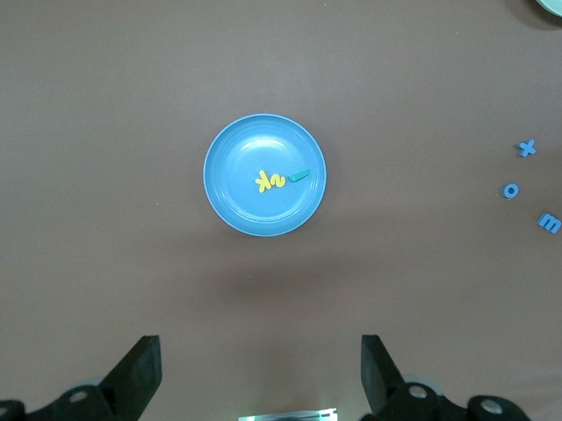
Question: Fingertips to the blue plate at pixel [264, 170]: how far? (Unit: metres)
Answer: 0.421 metres

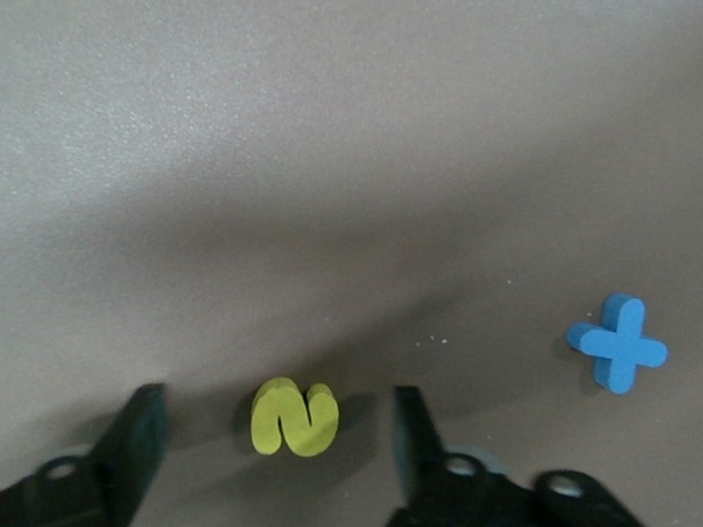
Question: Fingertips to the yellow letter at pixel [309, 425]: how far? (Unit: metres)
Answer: 0.017 metres

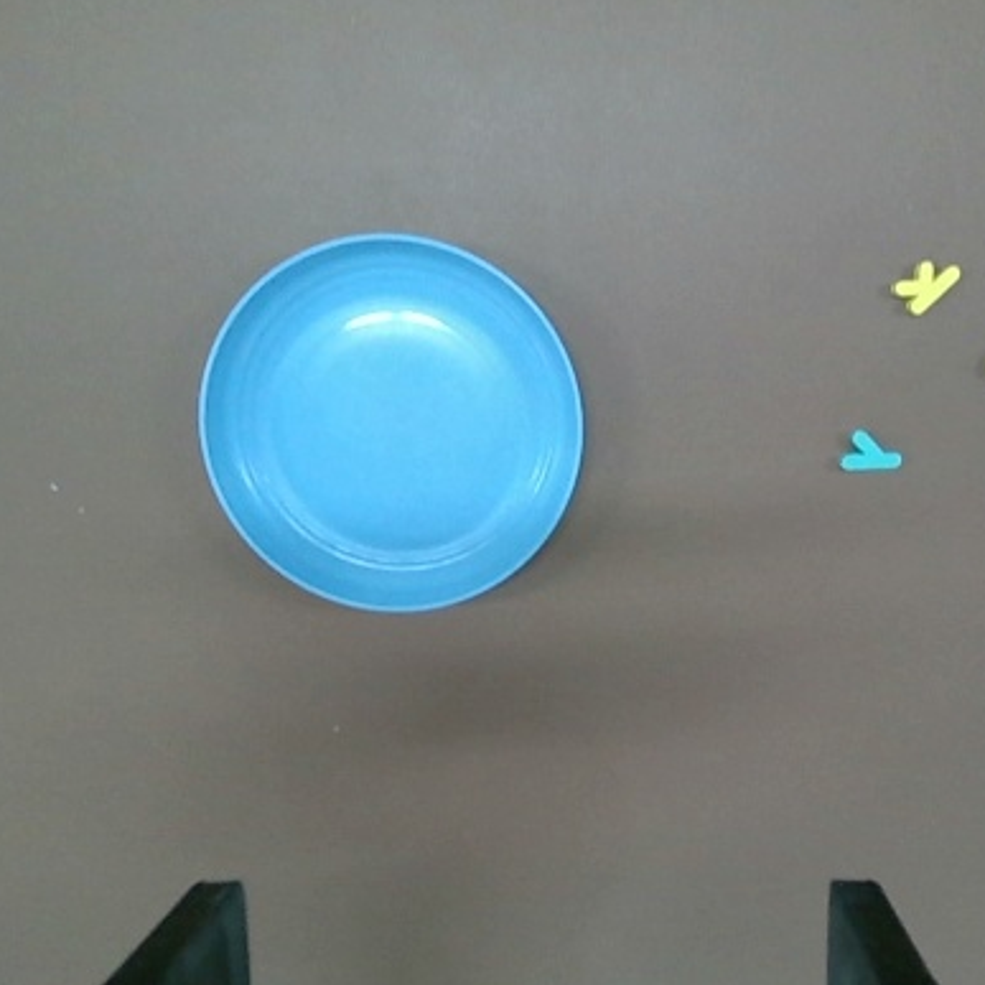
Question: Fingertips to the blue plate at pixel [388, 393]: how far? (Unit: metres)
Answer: 0.401 metres

